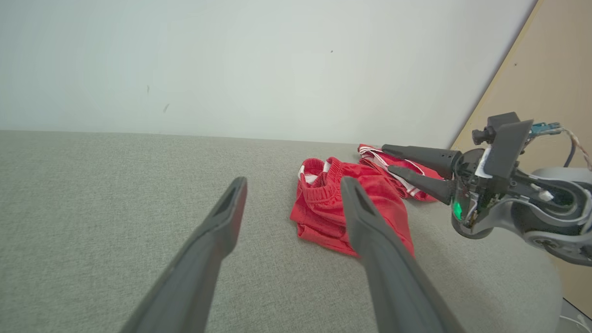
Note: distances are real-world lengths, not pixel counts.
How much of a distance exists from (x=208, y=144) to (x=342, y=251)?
272 millimetres

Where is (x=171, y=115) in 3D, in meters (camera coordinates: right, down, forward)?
(-0.271, -0.111, 0.504)

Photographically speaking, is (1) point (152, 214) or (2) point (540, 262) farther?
(2) point (540, 262)

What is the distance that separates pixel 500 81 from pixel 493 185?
3.571ft

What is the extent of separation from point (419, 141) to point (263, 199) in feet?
2.963

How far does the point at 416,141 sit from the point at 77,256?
1069 millimetres

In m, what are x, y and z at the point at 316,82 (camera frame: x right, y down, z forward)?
(0.057, -0.226, 0.634)

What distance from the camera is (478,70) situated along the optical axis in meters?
0.927

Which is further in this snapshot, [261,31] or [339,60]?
[339,60]

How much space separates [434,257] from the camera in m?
0.306

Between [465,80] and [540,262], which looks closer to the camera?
[540,262]

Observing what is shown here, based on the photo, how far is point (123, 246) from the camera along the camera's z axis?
7.51 inches

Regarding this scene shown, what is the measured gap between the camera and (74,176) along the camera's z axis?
0.240m

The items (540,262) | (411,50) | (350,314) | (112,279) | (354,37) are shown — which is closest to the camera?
(112,279)

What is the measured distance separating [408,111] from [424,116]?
0.358 ft

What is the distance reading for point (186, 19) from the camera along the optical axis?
434 millimetres

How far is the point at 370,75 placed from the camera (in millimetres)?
705

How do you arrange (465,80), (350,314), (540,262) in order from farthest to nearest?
(465,80) → (540,262) → (350,314)

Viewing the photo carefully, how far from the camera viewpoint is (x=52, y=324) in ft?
0.435

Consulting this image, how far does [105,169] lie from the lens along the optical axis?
263 mm

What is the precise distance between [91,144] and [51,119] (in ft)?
0.690

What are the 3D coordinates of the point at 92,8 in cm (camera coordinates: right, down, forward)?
(-33.1, -25.9, 36.2)

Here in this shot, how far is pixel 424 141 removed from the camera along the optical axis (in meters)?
1.004
